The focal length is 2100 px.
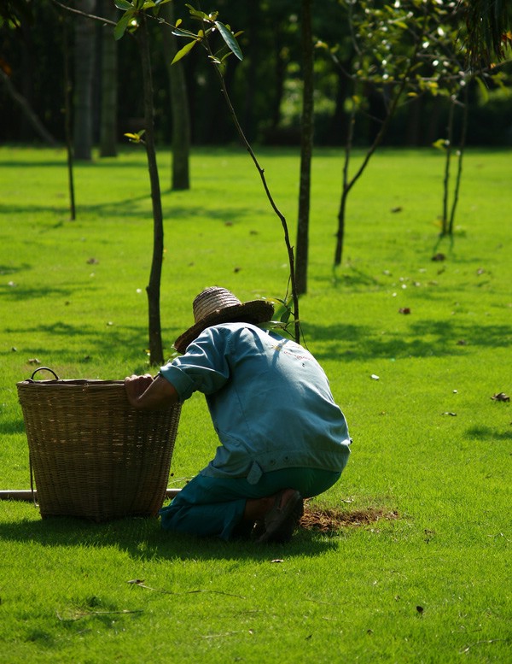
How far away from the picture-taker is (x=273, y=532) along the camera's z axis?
9859 millimetres

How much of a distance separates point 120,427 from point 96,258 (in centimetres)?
1947

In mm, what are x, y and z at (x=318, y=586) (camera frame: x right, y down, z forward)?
(262, 1062, 8773)

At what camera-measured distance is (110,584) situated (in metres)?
8.74

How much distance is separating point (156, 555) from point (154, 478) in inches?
59.9

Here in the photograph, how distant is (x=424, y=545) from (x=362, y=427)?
186 inches

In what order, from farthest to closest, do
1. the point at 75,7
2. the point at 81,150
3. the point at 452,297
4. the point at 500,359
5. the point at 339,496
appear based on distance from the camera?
the point at 81,150, the point at 75,7, the point at 452,297, the point at 500,359, the point at 339,496

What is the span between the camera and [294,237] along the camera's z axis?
3400 cm

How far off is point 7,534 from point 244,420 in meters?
1.29

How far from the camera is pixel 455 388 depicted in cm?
1694

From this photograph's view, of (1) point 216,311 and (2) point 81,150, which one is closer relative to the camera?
(1) point 216,311

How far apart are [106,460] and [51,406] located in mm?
410

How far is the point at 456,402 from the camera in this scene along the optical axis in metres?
16.0

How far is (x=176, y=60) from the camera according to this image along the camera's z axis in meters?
10.9

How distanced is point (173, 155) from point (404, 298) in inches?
786

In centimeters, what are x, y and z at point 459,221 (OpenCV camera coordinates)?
(375, -203, 3869)

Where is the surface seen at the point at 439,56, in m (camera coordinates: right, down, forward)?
(2.30, -3.45, 26.39)

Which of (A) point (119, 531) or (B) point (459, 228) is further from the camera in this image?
(B) point (459, 228)

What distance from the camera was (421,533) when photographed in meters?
10.4

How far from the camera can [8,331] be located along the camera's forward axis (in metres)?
21.0

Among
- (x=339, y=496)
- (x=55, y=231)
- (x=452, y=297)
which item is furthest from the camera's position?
(x=55, y=231)

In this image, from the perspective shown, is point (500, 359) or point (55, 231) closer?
point (500, 359)

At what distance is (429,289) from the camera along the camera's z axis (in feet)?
86.7
